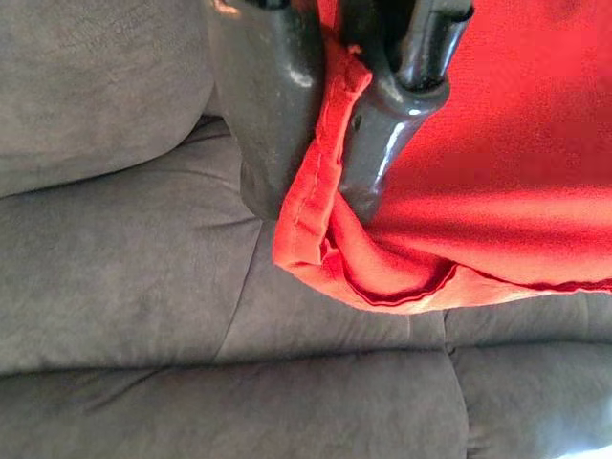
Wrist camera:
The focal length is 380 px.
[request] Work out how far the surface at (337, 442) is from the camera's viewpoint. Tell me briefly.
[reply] It's about 471 millimeters away.
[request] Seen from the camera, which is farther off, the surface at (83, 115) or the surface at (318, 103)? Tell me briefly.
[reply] I think the surface at (83, 115).
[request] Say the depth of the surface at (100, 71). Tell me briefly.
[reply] Approximately 326 millimeters.
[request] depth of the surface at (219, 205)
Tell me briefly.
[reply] It's roughly 489 millimeters from the lens.
